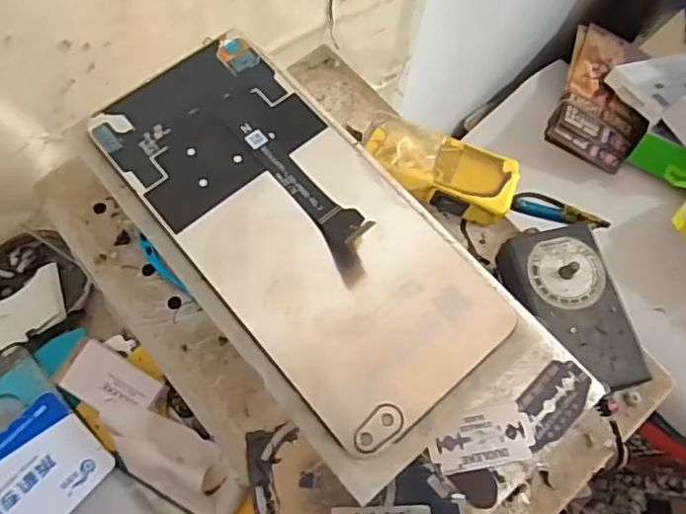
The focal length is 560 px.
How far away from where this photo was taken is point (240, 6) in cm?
39.3

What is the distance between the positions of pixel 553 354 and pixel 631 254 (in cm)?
69.7

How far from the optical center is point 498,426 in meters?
0.23

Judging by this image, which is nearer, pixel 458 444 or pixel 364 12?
pixel 458 444

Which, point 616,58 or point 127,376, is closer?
point 127,376

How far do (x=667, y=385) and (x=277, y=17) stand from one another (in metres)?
0.36

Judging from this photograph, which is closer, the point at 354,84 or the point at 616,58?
the point at 354,84

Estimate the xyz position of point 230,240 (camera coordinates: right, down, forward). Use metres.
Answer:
(-0.038, -0.006, 0.192)

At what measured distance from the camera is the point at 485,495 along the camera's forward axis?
8.45 inches

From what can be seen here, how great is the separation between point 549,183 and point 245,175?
748 millimetres

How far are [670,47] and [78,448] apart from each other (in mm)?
1131

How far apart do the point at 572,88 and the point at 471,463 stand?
736mm

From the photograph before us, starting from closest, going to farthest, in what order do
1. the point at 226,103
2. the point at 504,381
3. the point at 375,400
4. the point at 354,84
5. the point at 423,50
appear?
the point at 375,400, the point at 226,103, the point at 504,381, the point at 354,84, the point at 423,50

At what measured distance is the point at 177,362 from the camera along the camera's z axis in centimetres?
23.1

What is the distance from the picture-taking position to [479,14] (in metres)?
0.68

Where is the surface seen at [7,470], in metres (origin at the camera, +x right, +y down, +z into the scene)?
(-0.156, 0.099, 0.260)

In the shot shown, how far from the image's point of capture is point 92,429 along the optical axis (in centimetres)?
27.4

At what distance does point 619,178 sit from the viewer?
0.81 m

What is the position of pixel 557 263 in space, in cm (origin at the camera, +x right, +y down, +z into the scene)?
(11.5, 0.3, 30.1)

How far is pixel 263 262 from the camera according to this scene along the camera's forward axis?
0.618 feet

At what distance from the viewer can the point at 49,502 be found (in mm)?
255

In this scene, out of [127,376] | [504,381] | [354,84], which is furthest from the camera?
[354,84]

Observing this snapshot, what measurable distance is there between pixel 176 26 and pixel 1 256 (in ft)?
0.60
